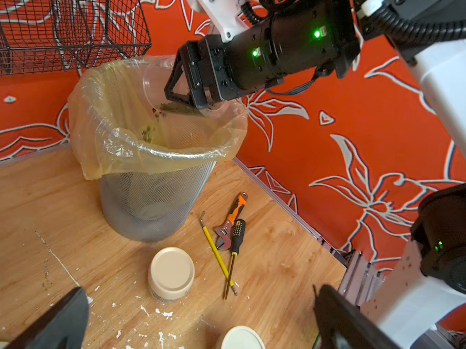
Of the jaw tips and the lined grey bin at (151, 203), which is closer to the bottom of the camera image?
the jaw tips
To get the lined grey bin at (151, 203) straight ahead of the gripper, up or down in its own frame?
down
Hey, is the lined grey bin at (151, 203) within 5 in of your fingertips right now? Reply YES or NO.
NO
